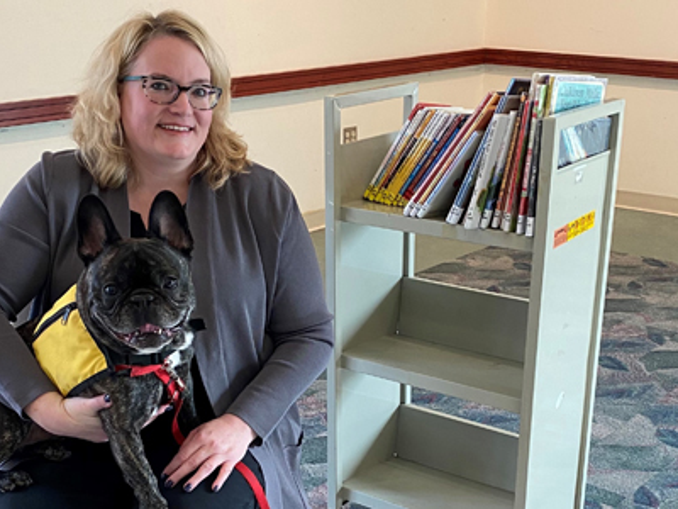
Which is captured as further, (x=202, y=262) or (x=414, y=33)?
(x=414, y=33)

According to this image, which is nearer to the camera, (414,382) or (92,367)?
(92,367)

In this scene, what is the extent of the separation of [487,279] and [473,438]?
2001 millimetres

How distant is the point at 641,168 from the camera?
536 centimetres

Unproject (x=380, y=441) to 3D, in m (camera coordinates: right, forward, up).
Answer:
(0.11, 2.29, -0.48)

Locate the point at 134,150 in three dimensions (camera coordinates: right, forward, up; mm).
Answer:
(-351, 1528, 179)

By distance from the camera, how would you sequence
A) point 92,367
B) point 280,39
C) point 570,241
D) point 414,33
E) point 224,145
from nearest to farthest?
point 92,367, point 224,145, point 570,241, point 280,39, point 414,33

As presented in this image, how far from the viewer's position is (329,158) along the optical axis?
197cm

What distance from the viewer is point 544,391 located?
74.7 inches

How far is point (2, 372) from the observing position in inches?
52.4

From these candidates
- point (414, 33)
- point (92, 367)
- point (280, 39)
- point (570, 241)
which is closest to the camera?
point (92, 367)

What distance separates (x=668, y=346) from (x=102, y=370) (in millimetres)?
2634

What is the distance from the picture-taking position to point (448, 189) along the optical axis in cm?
191

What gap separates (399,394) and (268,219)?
3.14 feet

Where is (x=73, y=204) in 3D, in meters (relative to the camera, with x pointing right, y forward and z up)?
(-0.43, 1.45, 0.08)

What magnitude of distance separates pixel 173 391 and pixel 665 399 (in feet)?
6.94

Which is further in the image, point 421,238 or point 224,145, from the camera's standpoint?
point 421,238

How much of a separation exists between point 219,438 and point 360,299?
2.64ft

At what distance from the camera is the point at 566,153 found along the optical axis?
179cm

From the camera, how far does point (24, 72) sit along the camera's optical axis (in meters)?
3.55

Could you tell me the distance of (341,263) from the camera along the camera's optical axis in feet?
6.70

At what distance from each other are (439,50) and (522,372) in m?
3.94

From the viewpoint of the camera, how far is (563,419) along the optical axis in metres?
2.04
